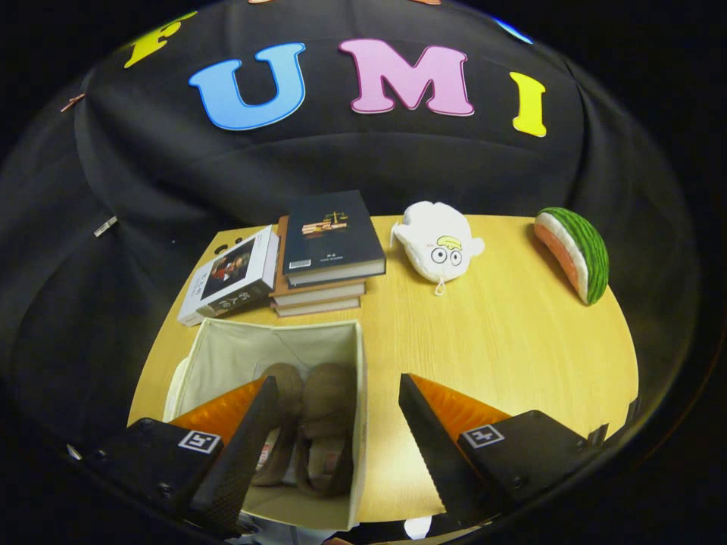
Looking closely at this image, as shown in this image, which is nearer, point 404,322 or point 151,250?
point 404,322

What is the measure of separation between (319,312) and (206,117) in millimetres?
683

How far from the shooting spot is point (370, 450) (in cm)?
26.2

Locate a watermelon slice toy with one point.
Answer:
(575,253)

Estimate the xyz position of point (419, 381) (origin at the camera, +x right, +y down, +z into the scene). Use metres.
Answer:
(0.035, 0.074, 0.134)

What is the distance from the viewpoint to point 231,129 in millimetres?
503

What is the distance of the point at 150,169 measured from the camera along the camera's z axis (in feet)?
1.65

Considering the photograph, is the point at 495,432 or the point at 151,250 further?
the point at 151,250

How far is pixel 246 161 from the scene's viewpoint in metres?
0.59

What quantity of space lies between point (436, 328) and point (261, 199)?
2.064 ft

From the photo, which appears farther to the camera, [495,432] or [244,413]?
[244,413]

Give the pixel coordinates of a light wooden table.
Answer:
(500, 341)

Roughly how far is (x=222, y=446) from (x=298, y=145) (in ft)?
2.35

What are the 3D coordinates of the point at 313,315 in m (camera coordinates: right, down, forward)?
(-0.091, 0.091, 0.448)

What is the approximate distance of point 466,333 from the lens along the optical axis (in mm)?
395

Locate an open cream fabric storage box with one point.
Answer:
[360, 424]

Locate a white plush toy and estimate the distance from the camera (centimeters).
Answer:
(439, 242), 44.0 centimeters

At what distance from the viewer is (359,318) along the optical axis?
1.448 ft

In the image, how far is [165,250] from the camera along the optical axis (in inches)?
27.82

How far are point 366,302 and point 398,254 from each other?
16.5 cm

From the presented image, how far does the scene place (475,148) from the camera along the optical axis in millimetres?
611
